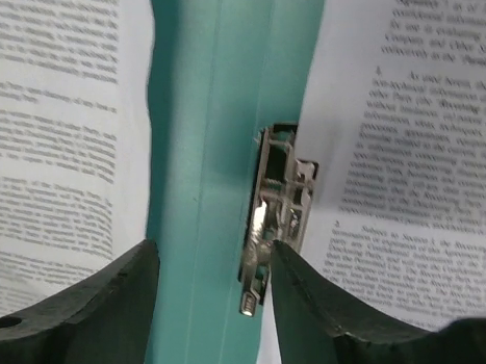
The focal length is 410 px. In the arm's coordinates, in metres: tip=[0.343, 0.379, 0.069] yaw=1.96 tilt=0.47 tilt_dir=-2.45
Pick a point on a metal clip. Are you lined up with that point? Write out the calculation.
Metal clip: at (283, 189)
Going straight down, the gripper lands at: (231, 201)
Gap right in the picture ≈ 0.024 m
Gap up in the picture ≈ 0.008 m
Picture right, in the arm's axes = (cos(yaw), sin(yaw)) = (cos(1.96), sin(1.96)) = (-0.379, 0.925)
Picture up, in the arm's axes = (-sin(yaw), cos(yaw)) = (-0.925, -0.379)
Move = gap right × picture right + gap up × picture up = 0.024 × (-0.379, 0.925) + 0.008 × (-0.925, -0.379) = (-0.016, 0.019) m
Goal = tip + move = (0.343, 0.379) + (-0.016, 0.019) = (0.327, 0.398) m
Length of the move = √((-0.016)² + 0.019²) = 0.025 m
Lined up (within 0.02 m)? 0.025 ≥ 0.02, so no
